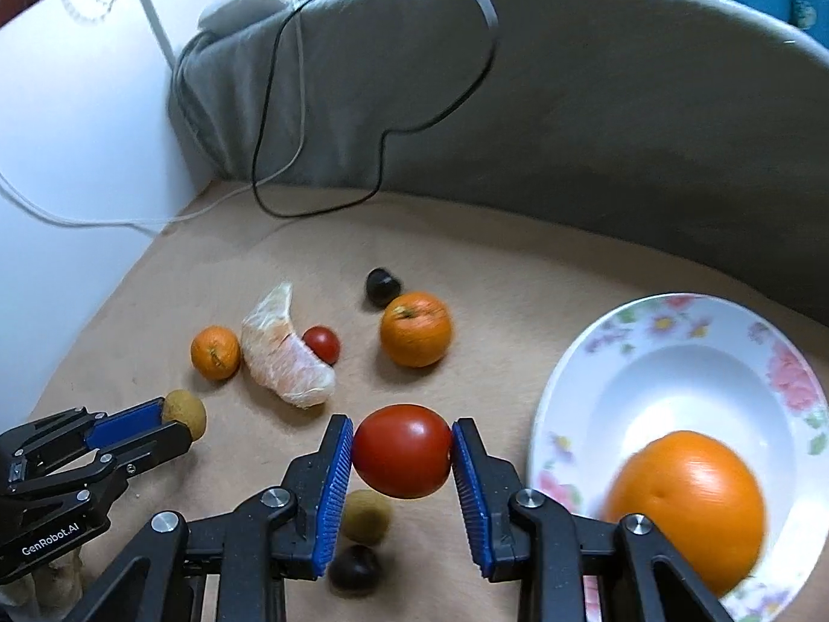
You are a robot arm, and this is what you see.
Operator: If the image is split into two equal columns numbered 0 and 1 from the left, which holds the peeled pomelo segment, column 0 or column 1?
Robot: column 0
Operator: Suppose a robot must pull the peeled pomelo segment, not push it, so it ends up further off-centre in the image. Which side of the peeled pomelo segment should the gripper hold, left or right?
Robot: left
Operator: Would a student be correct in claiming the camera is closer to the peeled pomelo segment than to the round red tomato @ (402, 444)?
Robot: no
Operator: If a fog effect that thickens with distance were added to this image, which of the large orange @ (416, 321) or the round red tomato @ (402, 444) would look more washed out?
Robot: the large orange
